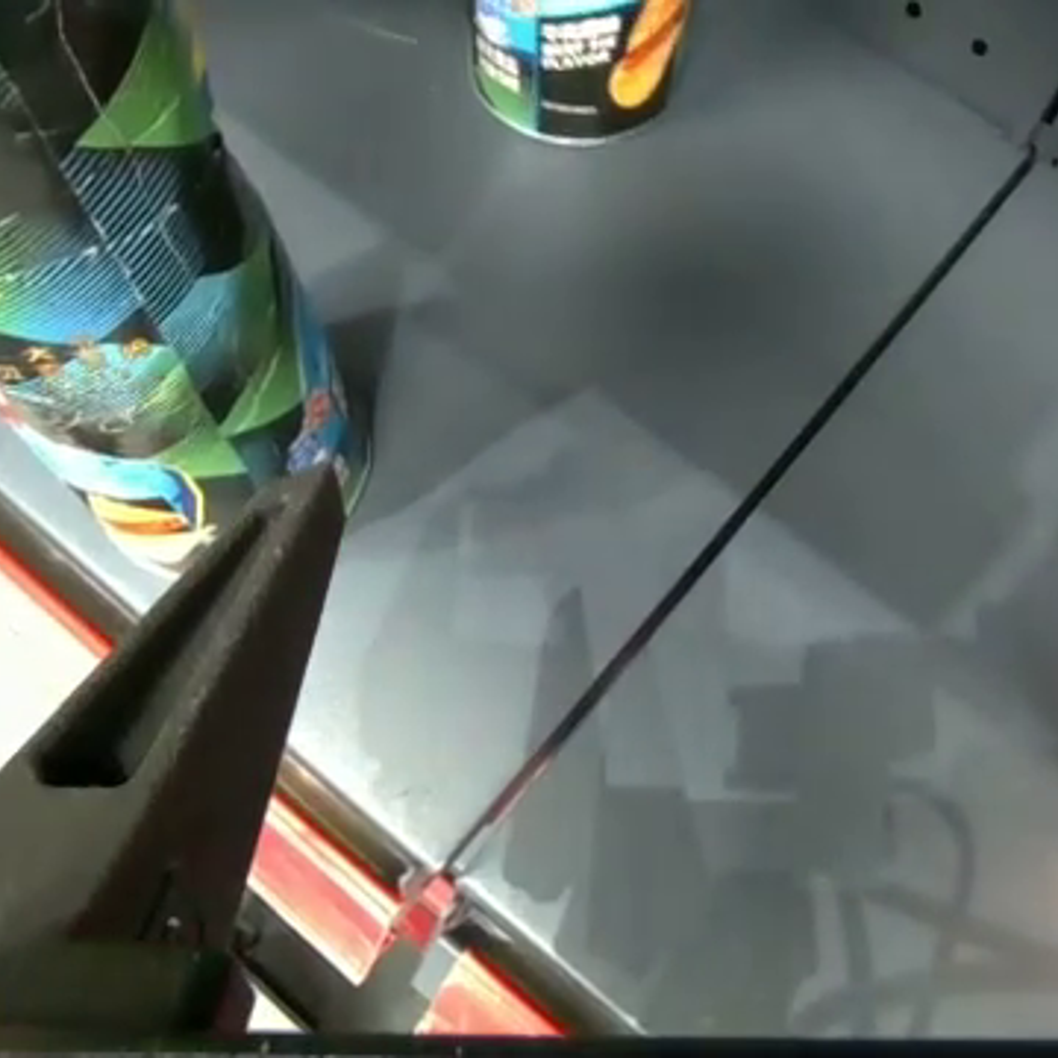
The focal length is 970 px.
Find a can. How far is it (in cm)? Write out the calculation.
Position in the image: (571, 57)
Edge pixels: (474, 72), (671, 72)
Apparent size = 671 - 474 = 197 px
Real size ≈ 5.8 cm
Depth = focal length × real size / apparent size = 970 × 5.8 / 197 = 28.6 cm
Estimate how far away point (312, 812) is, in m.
0.213
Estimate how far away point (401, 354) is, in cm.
26.3
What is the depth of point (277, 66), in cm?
30.5
